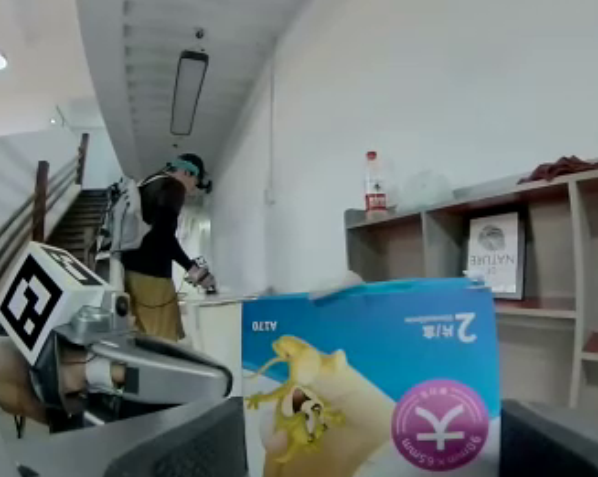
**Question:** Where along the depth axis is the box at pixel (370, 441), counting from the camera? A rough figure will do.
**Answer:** Roughly 3 inches

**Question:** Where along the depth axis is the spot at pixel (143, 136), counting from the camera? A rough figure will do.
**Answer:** Roughly 135 inches

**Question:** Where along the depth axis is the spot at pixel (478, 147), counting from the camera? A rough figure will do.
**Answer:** Roughly 22 inches

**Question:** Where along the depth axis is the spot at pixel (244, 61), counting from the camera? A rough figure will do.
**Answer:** Roughly 91 inches

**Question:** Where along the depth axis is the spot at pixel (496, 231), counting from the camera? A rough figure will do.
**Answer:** Roughly 20 inches

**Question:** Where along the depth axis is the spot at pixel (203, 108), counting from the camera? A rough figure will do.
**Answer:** Roughly 118 inches

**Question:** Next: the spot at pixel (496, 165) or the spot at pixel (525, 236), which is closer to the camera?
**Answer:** The spot at pixel (525, 236)

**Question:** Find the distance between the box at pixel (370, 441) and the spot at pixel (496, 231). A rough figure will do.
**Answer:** Roughly 24 inches

